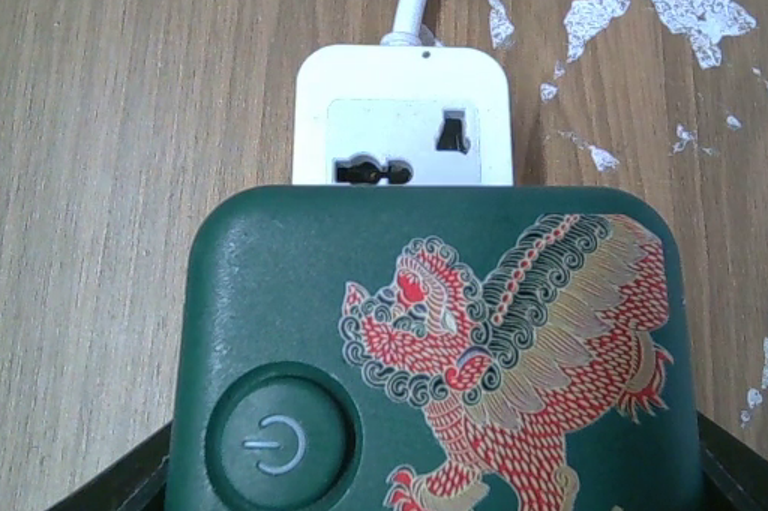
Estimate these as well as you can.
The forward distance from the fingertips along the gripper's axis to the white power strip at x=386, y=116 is 56 mm.
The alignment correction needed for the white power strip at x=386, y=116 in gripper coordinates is 10 mm to the left and 34 mm up.
